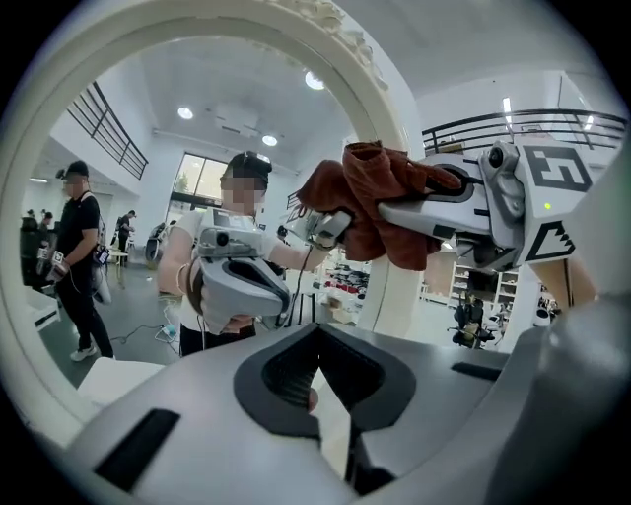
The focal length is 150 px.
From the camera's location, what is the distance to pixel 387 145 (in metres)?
0.167

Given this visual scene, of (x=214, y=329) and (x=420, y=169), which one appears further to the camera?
(x=214, y=329)

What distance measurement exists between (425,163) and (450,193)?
48mm

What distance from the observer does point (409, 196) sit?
114 mm

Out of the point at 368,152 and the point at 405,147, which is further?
the point at 405,147

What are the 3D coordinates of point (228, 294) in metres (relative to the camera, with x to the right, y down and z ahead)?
(-0.074, 0.036, 0.111)

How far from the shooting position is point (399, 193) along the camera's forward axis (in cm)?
10.8

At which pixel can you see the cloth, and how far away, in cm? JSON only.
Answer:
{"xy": [376, 199], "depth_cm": 12.5}

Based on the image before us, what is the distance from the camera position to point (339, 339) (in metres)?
0.081

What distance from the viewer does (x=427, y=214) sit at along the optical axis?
105 millimetres

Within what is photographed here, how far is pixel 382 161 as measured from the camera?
0.087m

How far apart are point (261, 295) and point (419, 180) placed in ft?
0.504

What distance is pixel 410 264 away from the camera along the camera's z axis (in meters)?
0.146

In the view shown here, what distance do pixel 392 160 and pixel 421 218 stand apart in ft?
0.175

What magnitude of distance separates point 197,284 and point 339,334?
5.82 inches

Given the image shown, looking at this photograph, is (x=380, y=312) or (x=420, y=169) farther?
(x=380, y=312)

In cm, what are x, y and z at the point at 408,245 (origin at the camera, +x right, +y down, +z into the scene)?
(9.4, -0.6, 13.8)

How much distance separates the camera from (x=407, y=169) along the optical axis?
91 mm
